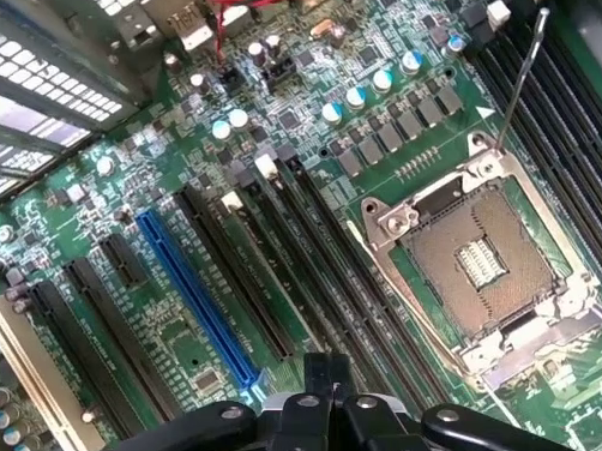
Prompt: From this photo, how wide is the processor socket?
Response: 3.0 in

